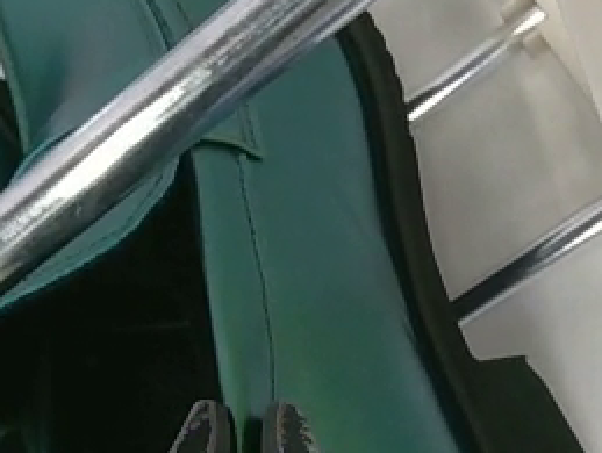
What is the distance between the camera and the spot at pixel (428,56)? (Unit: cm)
29.6 centimetres.
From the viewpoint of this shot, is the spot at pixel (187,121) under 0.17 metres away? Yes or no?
Yes.
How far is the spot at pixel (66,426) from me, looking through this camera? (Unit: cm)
21.2 centimetres.
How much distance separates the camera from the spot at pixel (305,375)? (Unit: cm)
15.4 centimetres.
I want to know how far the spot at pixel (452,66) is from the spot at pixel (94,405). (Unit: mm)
154 millimetres.
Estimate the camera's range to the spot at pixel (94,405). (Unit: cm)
21.4 centimetres.
